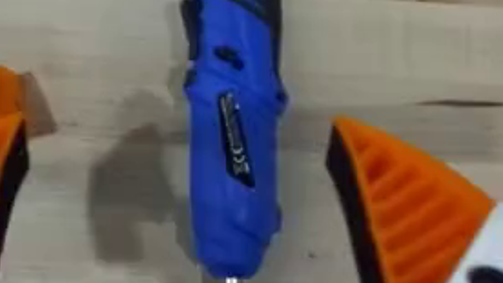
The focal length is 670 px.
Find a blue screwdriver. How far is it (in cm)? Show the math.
Pixel: (232, 11)
Endpoints: (189, 112), (284, 108)
Size in pixels = √((284 − 189)² + (112 − 108)²) = 95 px
Actual size ≈ 5.1 cm
Distance from the camera = focal length × actual size ÷ size in pixels = 670 × 5.1 ÷ 95 = 36.0 cm
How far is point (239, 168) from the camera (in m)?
0.342
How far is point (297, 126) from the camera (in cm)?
39.0
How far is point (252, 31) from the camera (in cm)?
35.5
